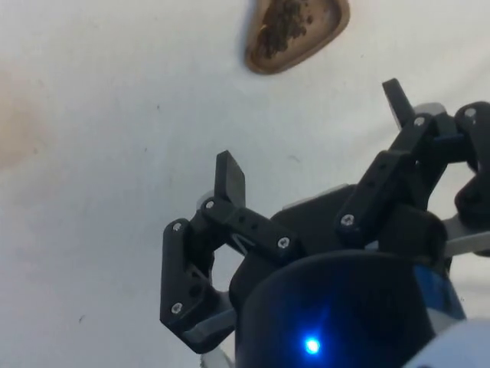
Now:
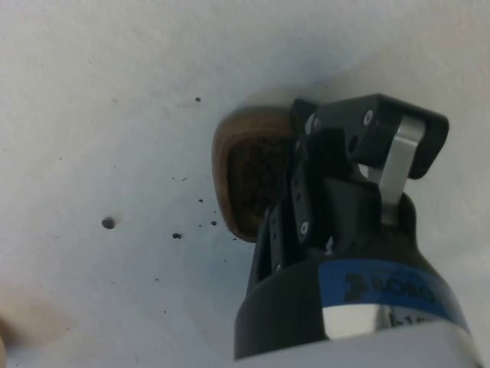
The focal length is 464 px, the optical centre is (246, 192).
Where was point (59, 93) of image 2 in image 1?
out of view
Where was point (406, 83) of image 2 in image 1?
out of view
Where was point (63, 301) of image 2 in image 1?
[53, 112]
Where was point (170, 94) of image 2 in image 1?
out of view
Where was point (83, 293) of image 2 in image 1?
[80, 106]
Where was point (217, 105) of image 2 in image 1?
out of view
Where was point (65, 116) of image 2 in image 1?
out of view
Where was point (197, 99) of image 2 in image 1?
out of view
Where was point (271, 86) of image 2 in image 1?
out of view
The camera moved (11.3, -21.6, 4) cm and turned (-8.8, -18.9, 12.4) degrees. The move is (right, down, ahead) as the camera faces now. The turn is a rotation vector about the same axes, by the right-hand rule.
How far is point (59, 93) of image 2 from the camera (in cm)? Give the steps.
Same point in image 1: out of view, so can't triangulate
Estimated depth ≈ 26.5 cm
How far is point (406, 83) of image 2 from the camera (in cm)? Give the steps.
Same point in image 1: out of view, so can't triangulate
Estimated depth ≈ 25.3 cm
